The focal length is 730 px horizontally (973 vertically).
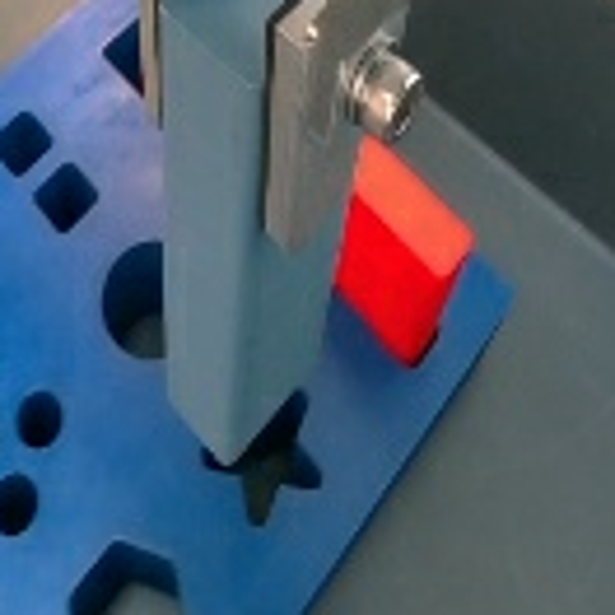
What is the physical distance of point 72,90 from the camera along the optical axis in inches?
13.08

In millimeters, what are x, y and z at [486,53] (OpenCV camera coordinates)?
(91, -98, 385)

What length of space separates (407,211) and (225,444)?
10.4cm

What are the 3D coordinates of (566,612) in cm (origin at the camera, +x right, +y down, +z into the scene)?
(10.7, 9.6, 32.3)

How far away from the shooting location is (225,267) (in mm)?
156

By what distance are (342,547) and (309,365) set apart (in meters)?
0.08

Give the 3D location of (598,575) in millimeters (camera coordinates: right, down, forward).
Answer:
(123, 86, 330)

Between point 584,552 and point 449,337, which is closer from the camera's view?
point 449,337

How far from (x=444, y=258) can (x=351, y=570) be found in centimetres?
11.7

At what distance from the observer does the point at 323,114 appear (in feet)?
0.40

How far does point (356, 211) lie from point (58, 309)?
12.5 centimetres

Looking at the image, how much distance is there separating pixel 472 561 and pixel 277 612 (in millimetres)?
105

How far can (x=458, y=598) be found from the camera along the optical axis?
319mm

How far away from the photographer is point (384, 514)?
328 millimetres

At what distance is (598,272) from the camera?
1.272ft

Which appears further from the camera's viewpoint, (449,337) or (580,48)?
(580,48)

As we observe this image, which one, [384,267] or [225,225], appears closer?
[225,225]

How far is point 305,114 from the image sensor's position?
0.401ft

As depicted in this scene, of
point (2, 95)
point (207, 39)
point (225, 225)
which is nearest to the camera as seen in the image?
point (207, 39)

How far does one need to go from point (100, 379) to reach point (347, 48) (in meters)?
0.19

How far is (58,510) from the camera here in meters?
0.26

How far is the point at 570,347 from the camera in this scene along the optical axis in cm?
37.0

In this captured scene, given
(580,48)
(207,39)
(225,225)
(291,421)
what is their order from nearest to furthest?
(207,39), (225,225), (291,421), (580,48)
